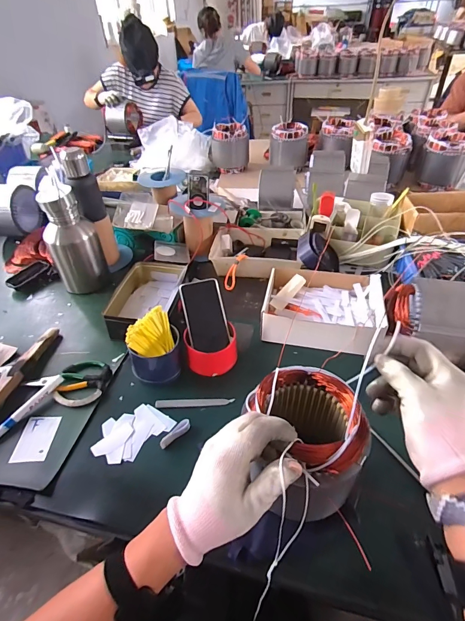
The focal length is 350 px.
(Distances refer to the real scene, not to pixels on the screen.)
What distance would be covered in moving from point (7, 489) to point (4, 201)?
94.7cm

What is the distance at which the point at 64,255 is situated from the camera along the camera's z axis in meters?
0.84

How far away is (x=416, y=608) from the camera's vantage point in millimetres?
453

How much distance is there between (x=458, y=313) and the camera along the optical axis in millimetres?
580

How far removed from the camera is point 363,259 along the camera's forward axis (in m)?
0.93

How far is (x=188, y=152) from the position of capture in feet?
4.67

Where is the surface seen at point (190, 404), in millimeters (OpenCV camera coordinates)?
(-77, 173, 633)

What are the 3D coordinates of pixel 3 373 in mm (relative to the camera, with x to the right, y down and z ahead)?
(-449, 124, 673)

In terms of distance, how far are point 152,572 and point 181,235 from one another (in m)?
0.86

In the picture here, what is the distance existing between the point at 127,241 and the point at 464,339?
2.894 feet

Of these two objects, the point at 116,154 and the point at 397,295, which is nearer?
the point at 397,295

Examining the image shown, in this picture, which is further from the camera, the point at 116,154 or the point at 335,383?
the point at 116,154

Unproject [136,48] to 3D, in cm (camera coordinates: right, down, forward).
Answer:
(-45.6, -123.6, 164.1)

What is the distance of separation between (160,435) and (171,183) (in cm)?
84.8

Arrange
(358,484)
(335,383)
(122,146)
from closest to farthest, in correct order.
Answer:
(335,383), (358,484), (122,146)

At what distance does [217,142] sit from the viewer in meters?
1.47

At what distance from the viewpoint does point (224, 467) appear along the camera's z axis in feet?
1.04

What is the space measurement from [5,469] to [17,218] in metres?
0.79

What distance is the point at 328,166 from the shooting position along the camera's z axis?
119.3cm

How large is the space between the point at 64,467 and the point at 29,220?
2.789 feet

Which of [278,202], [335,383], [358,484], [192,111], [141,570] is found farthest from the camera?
[192,111]

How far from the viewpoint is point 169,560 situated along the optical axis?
31.8 cm
